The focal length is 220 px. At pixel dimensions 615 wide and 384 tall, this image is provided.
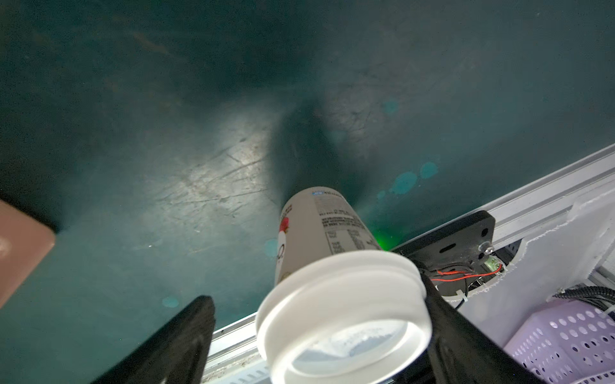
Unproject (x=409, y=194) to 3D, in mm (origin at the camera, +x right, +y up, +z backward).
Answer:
(67, -5, -153)

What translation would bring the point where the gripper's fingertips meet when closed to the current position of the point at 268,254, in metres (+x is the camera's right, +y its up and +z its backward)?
(-0.033, 0.006, -0.059)

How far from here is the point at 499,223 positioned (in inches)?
7.51

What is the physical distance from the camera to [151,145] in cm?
10.1

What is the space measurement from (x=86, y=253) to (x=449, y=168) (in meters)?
0.230

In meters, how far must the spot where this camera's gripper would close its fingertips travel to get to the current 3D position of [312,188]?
0.062

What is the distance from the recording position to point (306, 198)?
0.122 metres

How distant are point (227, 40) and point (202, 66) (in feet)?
0.047

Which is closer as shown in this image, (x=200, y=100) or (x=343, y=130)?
(x=200, y=100)

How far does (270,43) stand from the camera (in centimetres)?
9.0

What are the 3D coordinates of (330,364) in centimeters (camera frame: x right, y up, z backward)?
(0.6, -6.1, -8.0)

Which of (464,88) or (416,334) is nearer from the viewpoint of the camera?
(416,334)

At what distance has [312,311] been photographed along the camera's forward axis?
0.217 feet

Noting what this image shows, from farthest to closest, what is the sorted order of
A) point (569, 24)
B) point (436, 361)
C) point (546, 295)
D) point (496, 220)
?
point (546, 295) > point (496, 220) > point (569, 24) > point (436, 361)

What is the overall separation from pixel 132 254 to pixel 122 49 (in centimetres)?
10.6

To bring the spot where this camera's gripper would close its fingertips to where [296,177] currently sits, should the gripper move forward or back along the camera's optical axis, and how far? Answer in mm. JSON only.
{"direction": "forward", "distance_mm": 31}

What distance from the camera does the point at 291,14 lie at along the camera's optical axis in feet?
0.285

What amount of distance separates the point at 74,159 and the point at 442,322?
0.168 m

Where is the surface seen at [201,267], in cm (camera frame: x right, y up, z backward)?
(-7.7, -5.1, -14.7)

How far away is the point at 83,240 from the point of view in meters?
0.119

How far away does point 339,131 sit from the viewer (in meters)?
0.117

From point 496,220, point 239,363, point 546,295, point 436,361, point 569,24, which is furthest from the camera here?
point 546,295

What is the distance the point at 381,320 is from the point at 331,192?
7.4 cm

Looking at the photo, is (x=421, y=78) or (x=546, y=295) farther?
(x=546, y=295)

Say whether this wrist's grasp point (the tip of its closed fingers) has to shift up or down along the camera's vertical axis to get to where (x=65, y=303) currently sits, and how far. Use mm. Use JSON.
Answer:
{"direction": "down", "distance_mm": 19}

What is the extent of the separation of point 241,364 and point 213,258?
0.507 feet

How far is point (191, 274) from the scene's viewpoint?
14.9 cm
